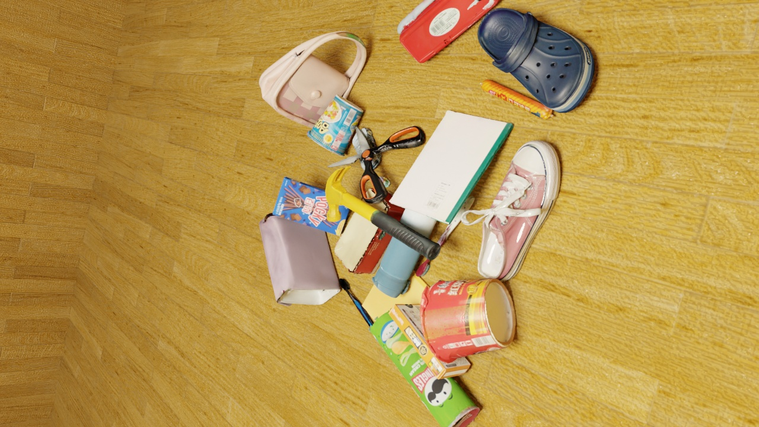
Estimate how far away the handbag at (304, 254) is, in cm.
121.0
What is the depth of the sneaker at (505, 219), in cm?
86.3
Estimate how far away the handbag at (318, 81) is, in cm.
119.6
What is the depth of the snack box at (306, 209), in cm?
119.0
